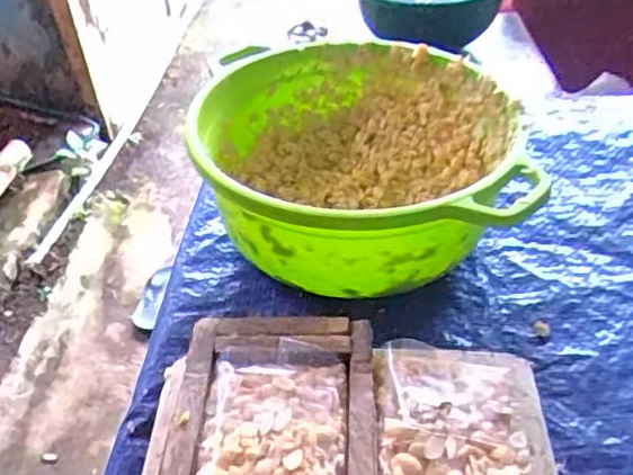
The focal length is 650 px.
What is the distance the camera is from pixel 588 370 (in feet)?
1.196

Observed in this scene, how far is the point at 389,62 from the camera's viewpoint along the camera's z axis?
482 millimetres

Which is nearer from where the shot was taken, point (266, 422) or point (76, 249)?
point (266, 422)

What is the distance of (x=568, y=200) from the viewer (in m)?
0.472

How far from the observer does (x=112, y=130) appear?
2.040 meters

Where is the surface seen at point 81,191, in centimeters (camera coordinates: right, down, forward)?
(-64.7, -12.6, 179.6)

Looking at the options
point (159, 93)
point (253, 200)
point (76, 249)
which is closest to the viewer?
point (253, 200)

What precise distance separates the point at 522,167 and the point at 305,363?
0.515ft

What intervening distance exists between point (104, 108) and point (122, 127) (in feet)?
0.261

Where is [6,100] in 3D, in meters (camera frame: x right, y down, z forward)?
(-0.950, -0.419, 1.994)

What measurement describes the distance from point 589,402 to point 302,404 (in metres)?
0.167

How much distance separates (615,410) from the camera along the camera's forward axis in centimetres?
34.4

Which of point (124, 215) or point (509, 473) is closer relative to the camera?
point (509, 473)

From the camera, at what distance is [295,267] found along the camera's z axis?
0.375m

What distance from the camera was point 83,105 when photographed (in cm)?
196.9

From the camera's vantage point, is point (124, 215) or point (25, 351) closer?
point (25, 351)

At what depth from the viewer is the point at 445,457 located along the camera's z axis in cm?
26.5

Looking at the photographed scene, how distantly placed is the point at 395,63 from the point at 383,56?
0.013m

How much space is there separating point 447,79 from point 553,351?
200mm

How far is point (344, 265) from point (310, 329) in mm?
58

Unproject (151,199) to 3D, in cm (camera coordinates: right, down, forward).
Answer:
(-48.4, -11.1, 191.1)

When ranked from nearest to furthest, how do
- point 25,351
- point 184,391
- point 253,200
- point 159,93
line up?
point 184,391, point 253,200, point 25,351, point 159,93

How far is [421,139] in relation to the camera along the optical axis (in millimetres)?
468
